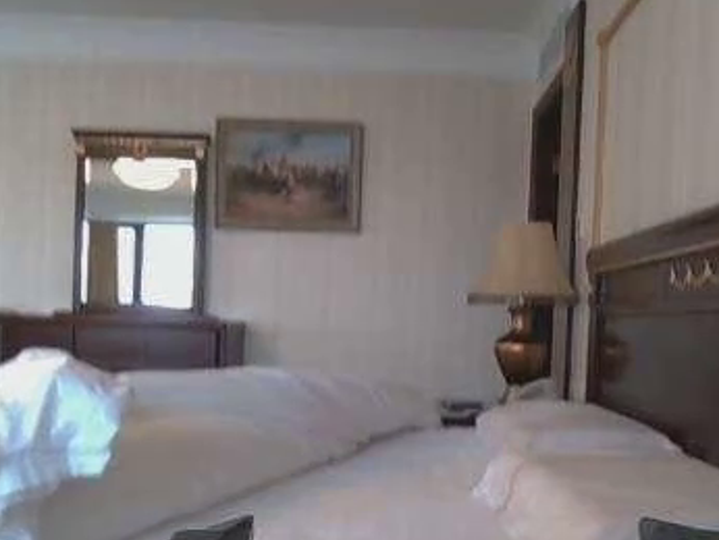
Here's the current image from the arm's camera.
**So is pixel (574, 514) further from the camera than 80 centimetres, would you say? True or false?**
true

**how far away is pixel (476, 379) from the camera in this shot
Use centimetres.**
around 440.5 centimetres

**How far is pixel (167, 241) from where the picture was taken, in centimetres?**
around 449.0 centimetres

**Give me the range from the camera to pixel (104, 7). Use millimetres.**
around 4337 millimetres

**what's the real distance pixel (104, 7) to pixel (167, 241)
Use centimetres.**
around 121.6 centimetres

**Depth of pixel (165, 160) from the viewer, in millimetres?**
around 4508 millimetres

